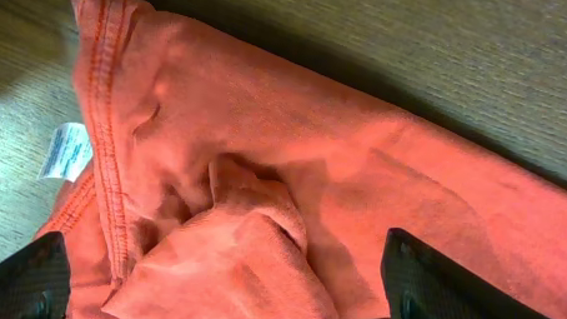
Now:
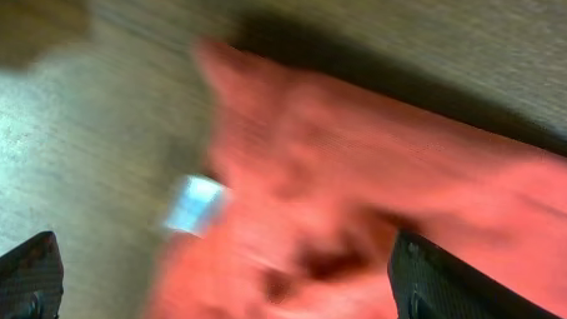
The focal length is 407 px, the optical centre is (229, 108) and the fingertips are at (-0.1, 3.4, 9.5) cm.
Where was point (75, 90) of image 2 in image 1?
[53, 113]
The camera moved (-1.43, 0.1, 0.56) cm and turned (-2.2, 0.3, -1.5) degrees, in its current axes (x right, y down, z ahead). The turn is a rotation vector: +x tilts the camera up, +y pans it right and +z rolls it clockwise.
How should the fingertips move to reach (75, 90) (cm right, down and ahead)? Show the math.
Match in image 1: (53, 113)
Lens distortion: small
With the camera's turn undone = (53, 113) rotated by (2.2, -0.3, 1.5) degrees = (51, 93)
Disparity in x = 51 − 75 = -24 px
Pixels from centre = 51 − 229 = -178 px
Depth = (focal length × move right − pixels from centre × move ahead) ÷ disparity = (407 × (-1.43) − (-178) × 0.56) ÷ (-24) = (-582.01 − (-99.68)) ÷ (-24) = -482.33 ÷ (-24) = 20.1 cm
Right of the camera = (x − centre x) × depth ÷ focal length = (75 − 229) × 20.1 ÷ 407 = -7.6 cm
Down from the camera = (y − centre y) × depth ÷ focal length = (90 − 108) × 20.1 ÷ 407 = -0.9 cm
Offset = (right, down, depth) − fingertips = (-7.6, -0.9, 20.1) − (-0.1, 3.4, 9.5) = (-7.5, -4.3, 10.6) cm
Between the fingers? no
